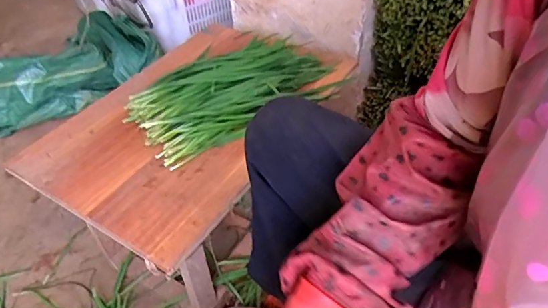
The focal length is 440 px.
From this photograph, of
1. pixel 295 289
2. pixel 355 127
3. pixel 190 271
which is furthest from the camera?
pixel 190 271

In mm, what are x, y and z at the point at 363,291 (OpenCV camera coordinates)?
(66, 102, 336)

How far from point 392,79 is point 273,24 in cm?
30.8

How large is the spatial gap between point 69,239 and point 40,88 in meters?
0.42

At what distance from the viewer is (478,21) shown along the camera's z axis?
283mm

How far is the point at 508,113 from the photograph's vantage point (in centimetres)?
26.7

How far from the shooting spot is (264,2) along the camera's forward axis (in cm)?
103.2

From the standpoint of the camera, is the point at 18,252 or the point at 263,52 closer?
the point at 263,52

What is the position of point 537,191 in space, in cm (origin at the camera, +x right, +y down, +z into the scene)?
(9.9, 1.4, 17.0)

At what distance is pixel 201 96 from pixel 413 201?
467 millimetres

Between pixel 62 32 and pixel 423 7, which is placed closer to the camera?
pixel 423 7

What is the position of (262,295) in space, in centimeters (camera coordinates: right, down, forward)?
(-2.2, 26.7, 84.8)

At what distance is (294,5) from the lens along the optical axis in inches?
38.71

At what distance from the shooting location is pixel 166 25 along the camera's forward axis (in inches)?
44.13

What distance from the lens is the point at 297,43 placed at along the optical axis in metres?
0.90

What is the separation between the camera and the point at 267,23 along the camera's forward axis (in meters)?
1.06

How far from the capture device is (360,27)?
908 millimetres

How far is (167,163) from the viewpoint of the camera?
0.69m

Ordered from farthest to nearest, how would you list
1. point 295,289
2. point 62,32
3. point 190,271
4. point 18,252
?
point 62,32, point 18,252, point 190,271, point 295,289

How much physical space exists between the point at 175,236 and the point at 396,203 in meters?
0.34

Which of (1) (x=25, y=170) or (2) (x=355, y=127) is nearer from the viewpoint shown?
(2) (x=355, y=127)

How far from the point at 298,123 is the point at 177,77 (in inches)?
13.39

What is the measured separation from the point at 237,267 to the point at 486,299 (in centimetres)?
63.6
